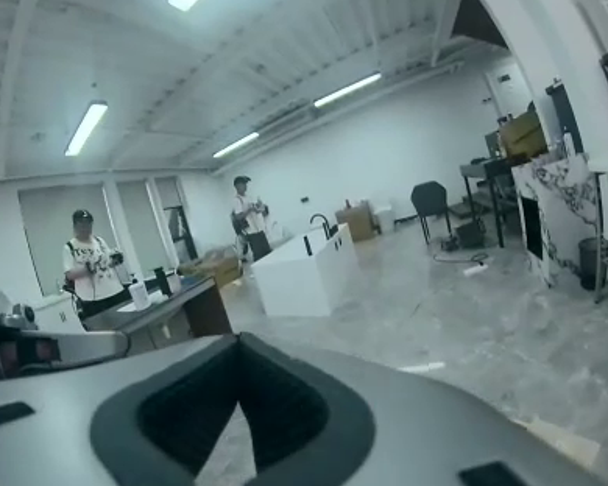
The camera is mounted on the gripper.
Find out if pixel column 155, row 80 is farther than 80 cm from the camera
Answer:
yes
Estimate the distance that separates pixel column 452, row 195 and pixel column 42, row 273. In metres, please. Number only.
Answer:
6.878
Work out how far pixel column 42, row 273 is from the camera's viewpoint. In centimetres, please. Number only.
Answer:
200.0
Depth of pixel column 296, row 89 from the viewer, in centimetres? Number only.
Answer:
324.9
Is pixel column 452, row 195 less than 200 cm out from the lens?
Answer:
no
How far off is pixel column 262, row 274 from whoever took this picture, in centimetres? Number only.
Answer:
224.2
